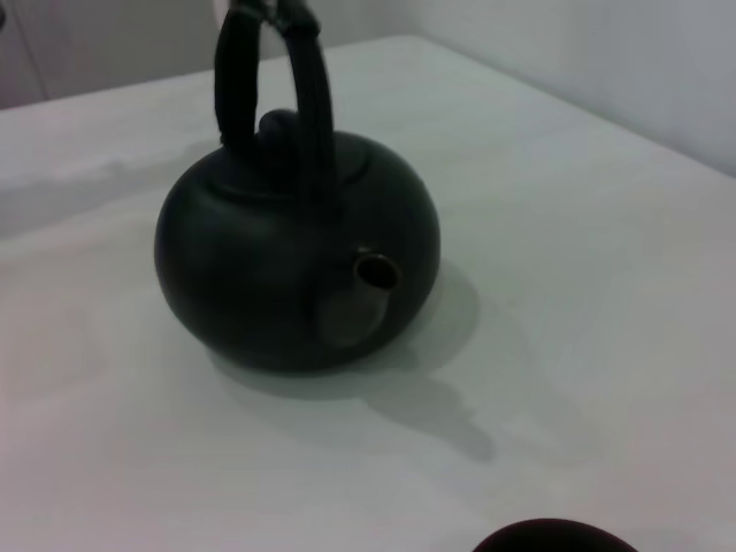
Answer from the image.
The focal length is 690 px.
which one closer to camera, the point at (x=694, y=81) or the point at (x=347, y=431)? Closer: the point at (x=347, y=431)
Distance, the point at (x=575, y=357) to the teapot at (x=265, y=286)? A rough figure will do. Roughly 14 centimetres.
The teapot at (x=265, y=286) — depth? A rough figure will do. Around 27 centimetres.
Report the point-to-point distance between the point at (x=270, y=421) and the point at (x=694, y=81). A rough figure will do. It's about 34 centimetres.
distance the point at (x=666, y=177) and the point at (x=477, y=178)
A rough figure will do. approx 12 centimetres
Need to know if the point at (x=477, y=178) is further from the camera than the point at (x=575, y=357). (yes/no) yes
